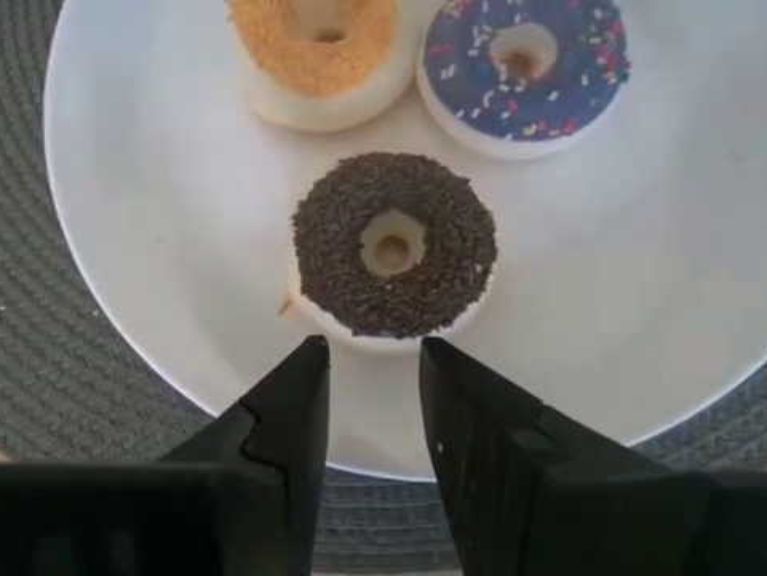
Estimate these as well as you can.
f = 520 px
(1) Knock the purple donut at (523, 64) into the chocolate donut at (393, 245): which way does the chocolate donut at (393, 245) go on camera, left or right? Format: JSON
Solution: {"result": "left"}
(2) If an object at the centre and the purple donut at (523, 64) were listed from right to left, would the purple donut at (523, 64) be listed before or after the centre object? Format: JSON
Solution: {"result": "before"}
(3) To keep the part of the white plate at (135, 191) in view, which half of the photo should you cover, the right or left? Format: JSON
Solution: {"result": "right"}
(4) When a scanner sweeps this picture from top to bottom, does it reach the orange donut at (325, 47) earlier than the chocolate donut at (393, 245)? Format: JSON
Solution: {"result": "yes"}
